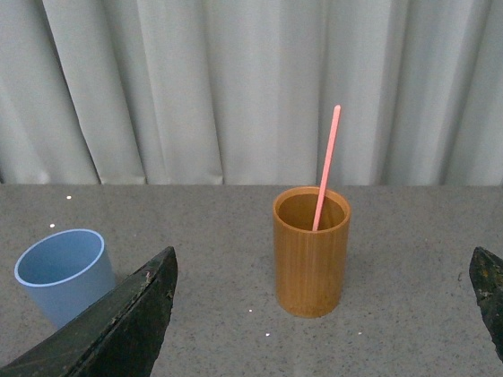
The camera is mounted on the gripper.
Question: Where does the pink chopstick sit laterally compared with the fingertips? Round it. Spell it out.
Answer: right by five centimetres

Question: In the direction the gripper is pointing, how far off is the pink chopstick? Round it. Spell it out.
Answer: thirty centimetres

